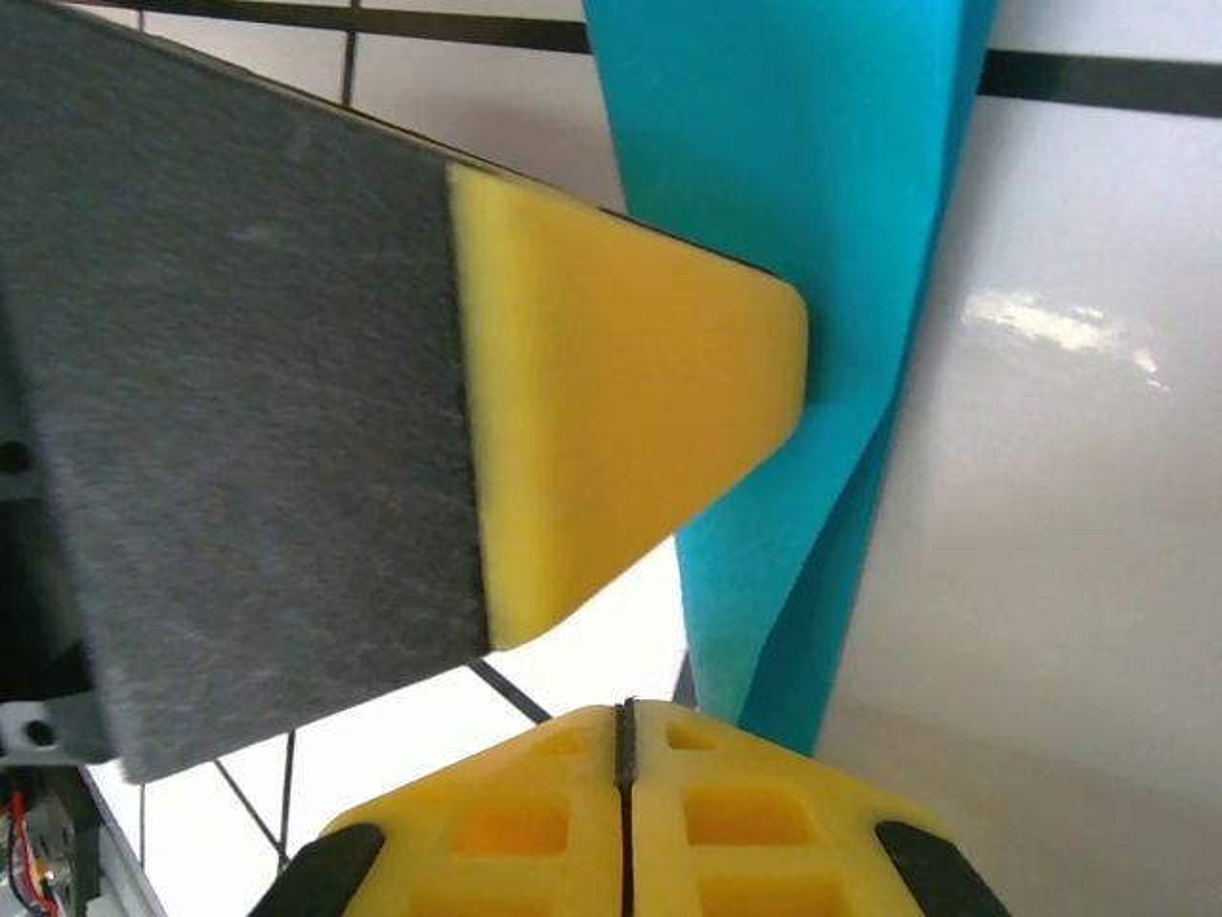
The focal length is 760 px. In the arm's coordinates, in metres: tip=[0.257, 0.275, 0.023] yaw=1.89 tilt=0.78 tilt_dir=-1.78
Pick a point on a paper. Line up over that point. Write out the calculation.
Paper: pixel (804, 191)
Where the gripper would land: (693, 707)
Error right in the image ≈ 0.018 m
Error up in the image ≈ 0.066 m
Image right, in the arm's axes = (cos(yaw), sin(yaw)) = (cos(1.89), sin(1.89)) = (-0.314, 0.949)
Image up, in the arm's axes = (-sin(yaw), cos(yaw)) = (-0.949, -0.314)
Move = error right * image right + error up * image up = 0.018 * (-0.314, 0.949) + 0.066 * (-0.949, -0.314) = (-0.068, -0.004) m
Target = tip + move = (0.257, 0.275) + (-0.068, -0.004) = (0.189, 0.271) m
Length of the move = sqrt((-0.068)^2 + (-0.004)^2) = 0.068 m
Lined up before moving (within 0.02 m)? 0.068 >= 0.02, so no
